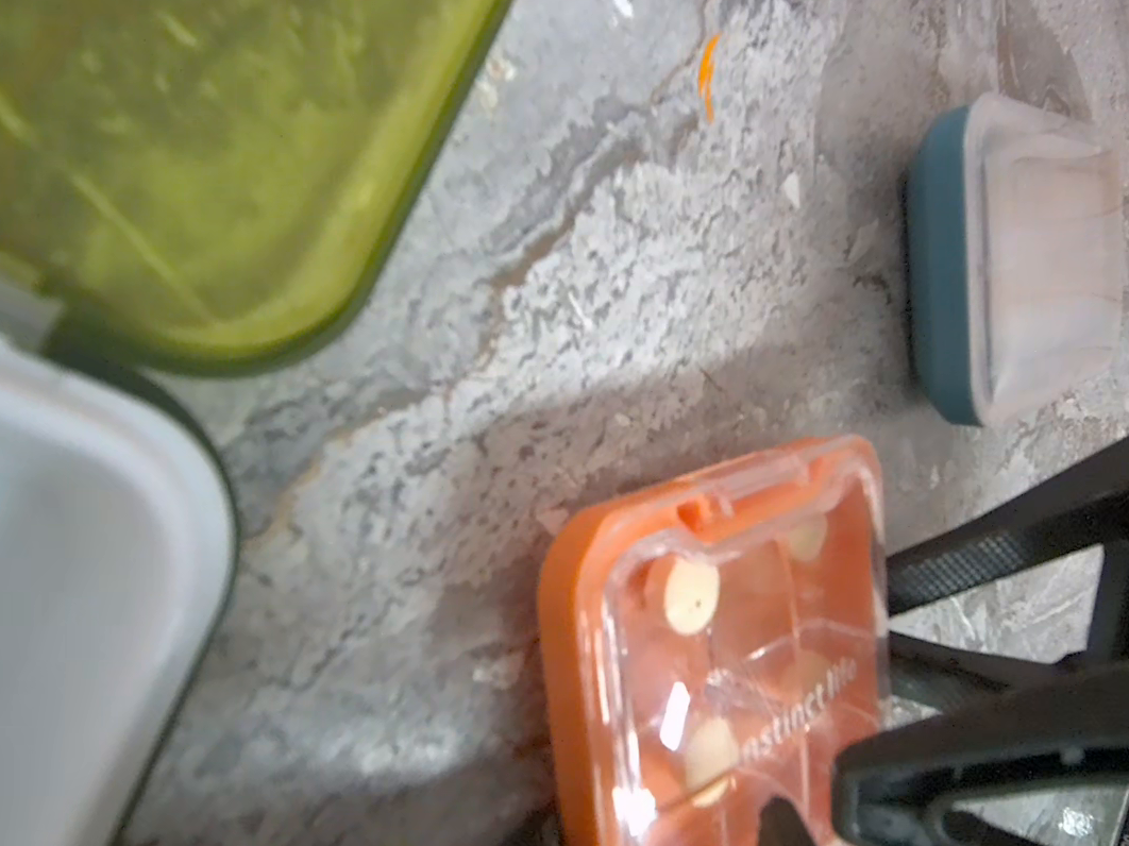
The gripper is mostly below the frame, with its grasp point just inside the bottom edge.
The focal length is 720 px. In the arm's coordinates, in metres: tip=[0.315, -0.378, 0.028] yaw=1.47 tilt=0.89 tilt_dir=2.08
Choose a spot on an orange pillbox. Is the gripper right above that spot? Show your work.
Orange pillbox: pixel (715, 612)
Going straight down, the gripper lands at: (659, 832)
Gap right in the picture ≈ 0.012 m
Gap up in the picture ≈ 0.025 m
Picture right, in the arm's axes = (cos(yaw), sin(yaw)) = (cos(1.47), sin(1.47)) = (0.101, 0.995)
Picture up, in the arm's axes = (-sin(yaw), cos(yaw)) = (-0.995, 0.101)
Move = gap right × picture right + gap up × picture up = 0.012 × (0.101, 0.995) + 0.025 × (-0.995, 0.101) = (-0.024, 0.014) m
Target = tip + move = (0.315, -0.378) + (-0.024, 0.014) = (0.291, -0.364) m
Length of the move = √((-0.024)² + 0.014²) = 0.028 m
Lined up (within 0.02 m)? 0.028 ≥ 0.02, so no
